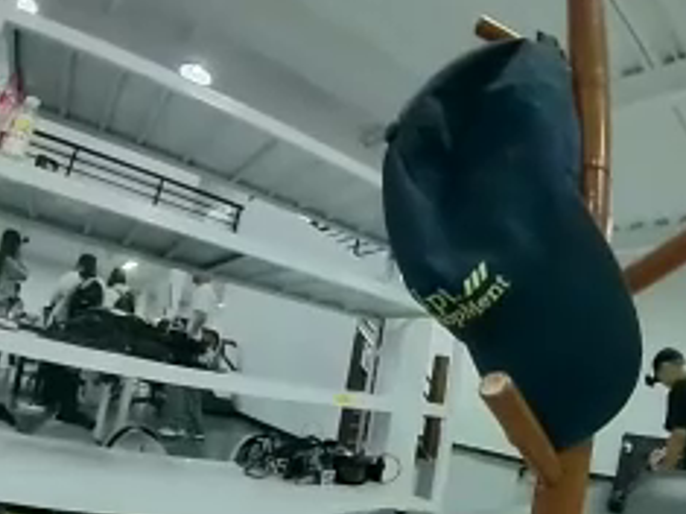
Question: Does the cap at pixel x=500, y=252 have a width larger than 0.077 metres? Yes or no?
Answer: yes

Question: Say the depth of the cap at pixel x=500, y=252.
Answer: 0.23 metres

